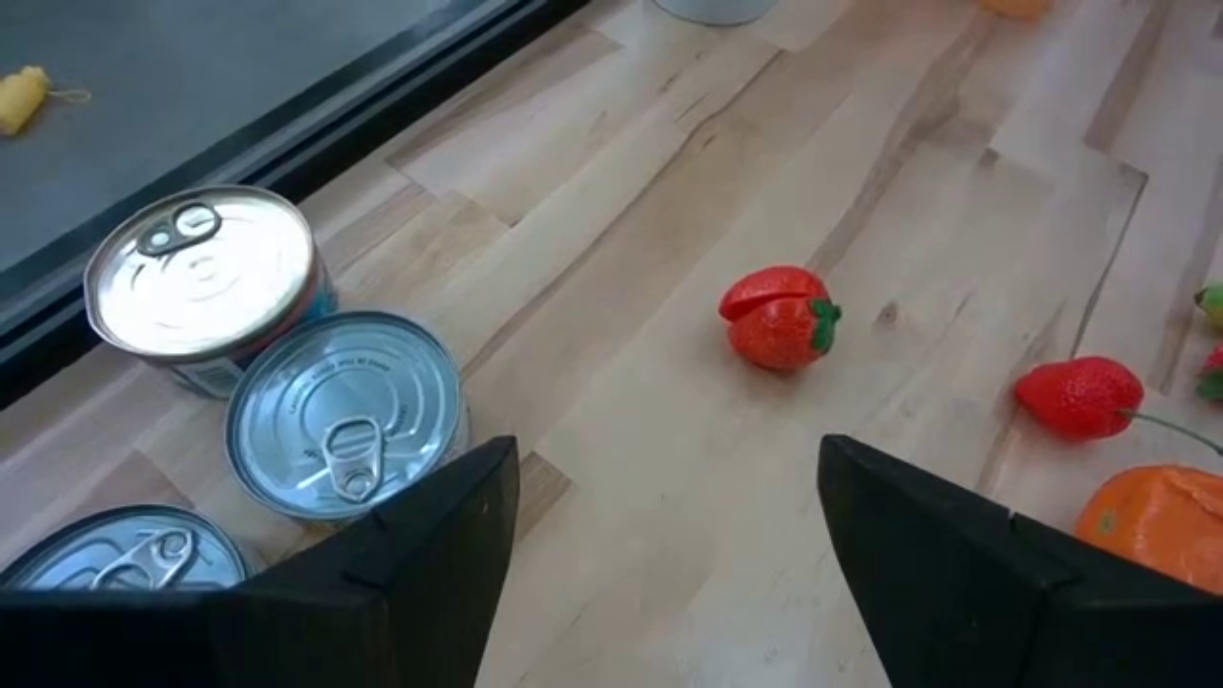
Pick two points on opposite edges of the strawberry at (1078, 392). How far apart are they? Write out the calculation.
Actual size: about 3.5 cm
Edge pixels: (1073, 360), (1087, 441)
Size in pixels = sqrt((1087 - 1073)^2 + (441 - 360)^2) = 82 px
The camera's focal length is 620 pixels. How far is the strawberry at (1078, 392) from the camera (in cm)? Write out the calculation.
Distance from the camera = focal length * actual size / size in pixels = 620 * 3.5 / 82 = 26.5 cm
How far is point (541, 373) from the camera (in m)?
0.280
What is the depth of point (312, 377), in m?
0.237
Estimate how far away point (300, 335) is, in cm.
24.5
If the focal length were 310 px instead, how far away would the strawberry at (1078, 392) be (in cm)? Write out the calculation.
Distance from the camera = focal length * actual size / size in pixels = 310 * 3.5 / 82 = 13.2 cm
